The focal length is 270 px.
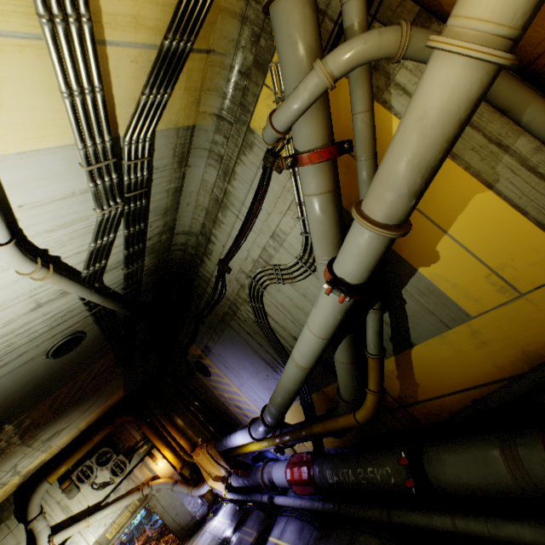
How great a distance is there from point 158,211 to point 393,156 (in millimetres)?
4506

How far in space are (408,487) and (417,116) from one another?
18.3 ft

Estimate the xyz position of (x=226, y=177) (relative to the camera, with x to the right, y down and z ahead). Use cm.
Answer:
(-90, -183, 526)

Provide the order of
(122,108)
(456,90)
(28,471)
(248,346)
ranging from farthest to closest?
(28,471) > (248,346) > (122,108) > (456,90)

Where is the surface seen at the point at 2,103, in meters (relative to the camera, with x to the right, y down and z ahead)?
(-2.46, -1.54, 2.48)

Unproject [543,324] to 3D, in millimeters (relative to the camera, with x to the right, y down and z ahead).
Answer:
(3429, 651, 3445)

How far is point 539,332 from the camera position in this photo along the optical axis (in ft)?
11.5

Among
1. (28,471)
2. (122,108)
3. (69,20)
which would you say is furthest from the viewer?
(28,471)

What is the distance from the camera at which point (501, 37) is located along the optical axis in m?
1.76

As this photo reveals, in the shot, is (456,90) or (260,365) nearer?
(456,90)

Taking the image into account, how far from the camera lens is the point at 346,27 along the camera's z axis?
2.82 metres

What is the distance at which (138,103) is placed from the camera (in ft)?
11.2

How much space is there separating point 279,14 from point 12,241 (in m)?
3.87

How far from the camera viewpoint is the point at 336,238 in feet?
12.5

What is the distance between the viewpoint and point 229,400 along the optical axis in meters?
11.0

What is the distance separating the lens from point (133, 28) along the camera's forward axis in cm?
285

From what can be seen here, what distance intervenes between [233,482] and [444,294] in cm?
1262

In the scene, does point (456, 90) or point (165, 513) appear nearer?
point (456, 90)

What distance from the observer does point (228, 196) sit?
215 inches

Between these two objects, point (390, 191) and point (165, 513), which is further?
point (165, 513)

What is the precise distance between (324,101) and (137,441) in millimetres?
17357

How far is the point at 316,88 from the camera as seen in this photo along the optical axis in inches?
110

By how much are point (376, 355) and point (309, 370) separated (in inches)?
47.0
